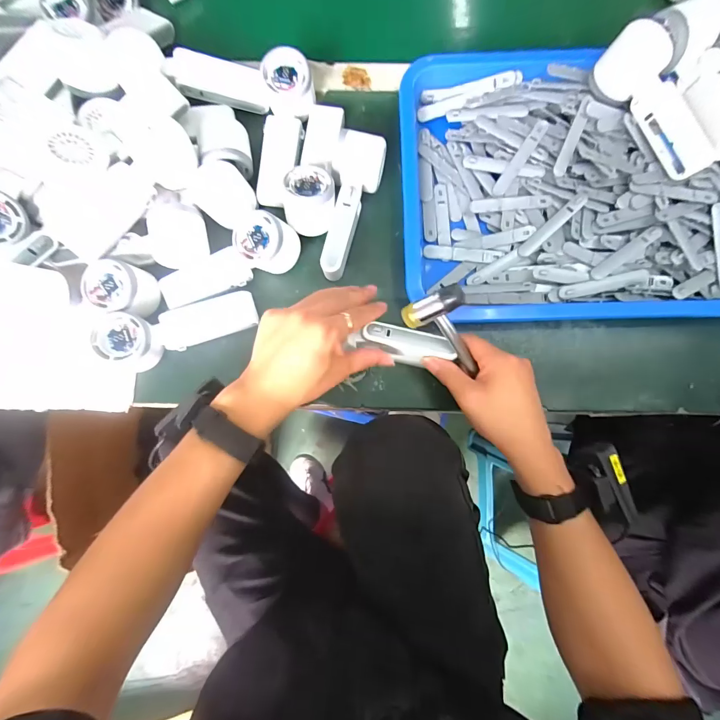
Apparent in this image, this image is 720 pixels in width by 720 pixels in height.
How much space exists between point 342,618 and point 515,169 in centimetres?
54.0

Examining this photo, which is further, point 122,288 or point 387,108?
point 387,108

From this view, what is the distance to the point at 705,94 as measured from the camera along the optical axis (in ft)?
1.250

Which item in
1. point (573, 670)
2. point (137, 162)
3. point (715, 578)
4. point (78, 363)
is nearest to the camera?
point (573, 670)

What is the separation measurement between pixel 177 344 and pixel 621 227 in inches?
20.37

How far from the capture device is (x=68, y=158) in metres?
0.337

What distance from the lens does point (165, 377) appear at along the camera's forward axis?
0.423 m

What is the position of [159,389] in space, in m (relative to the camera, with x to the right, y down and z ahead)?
(-0.241, 0.035, 0.424)

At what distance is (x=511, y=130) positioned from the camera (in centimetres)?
42.1

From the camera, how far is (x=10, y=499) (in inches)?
24.17

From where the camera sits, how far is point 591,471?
323 millimetres

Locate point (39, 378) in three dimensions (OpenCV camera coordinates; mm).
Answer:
(-497, 28, 548)

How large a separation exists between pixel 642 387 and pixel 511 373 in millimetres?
202

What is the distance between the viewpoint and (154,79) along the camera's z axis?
0.398 metres

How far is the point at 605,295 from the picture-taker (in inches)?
15.60

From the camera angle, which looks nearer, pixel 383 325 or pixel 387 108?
pixel 383 325

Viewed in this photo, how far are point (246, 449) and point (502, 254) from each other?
34.9 centimetres

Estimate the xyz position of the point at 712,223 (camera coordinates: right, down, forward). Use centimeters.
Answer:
(39.4, -15.2, 39.5)

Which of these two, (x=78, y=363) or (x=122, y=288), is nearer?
(x=122, y=288)

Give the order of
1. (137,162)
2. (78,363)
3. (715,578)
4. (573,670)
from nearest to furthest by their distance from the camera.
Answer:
(573,670) → (137,162) → (715,578) → (78,363)

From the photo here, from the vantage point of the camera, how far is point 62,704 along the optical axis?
214mm

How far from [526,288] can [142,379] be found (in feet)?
1.504

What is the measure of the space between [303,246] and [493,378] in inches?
10.18
